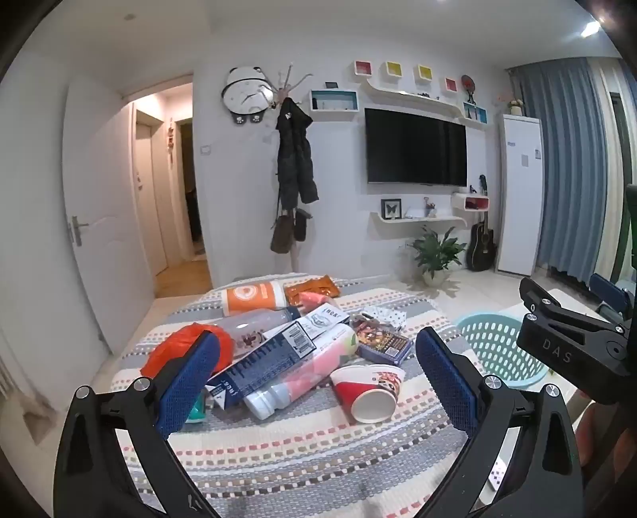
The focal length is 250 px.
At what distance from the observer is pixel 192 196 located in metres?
3.173

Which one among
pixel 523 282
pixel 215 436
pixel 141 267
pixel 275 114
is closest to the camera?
pixel 523 282

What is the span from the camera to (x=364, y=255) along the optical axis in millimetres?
2093

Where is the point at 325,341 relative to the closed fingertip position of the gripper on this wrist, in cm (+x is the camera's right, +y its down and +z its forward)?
(1.0, 6.5, 17.2)

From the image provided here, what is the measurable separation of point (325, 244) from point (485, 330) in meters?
1.570

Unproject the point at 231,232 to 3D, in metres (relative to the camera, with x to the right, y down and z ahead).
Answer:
(-0.687, -0.249, 1.850)

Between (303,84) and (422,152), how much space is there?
113.3 centimetres

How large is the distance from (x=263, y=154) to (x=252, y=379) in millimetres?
1769

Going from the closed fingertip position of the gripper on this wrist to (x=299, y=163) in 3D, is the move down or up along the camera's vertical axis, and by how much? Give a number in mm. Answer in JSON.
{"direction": "up", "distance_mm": 622}

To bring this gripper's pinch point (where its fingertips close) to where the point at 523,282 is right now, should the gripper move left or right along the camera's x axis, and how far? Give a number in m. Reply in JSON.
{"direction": "right", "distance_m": 0.161}

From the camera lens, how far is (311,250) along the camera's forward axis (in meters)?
2.002

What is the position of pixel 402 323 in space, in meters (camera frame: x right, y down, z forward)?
(0.145, 0.103, 0.396)

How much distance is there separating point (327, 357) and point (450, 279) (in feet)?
7.305

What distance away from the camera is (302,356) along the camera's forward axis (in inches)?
9.69

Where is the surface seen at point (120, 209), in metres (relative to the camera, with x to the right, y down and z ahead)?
(-1.689, -0.462, 1.548)

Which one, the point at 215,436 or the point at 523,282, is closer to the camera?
the point at 523,282

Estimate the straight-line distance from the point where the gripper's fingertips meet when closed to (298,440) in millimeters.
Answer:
177

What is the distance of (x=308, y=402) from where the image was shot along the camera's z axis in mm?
265

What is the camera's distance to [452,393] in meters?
0.069

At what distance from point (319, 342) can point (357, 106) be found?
1897mm

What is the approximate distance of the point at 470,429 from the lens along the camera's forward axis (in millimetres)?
53

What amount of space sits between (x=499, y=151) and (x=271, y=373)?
120.28 inches

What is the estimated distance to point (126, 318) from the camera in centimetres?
150.4

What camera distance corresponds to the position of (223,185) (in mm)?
1716

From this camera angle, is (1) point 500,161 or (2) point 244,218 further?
(1) point 500,161

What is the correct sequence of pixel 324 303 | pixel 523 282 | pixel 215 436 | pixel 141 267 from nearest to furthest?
pixel 523 282, pixel 215 436, pixel 324 303, pixel 141 267

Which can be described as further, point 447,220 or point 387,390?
point 447,220
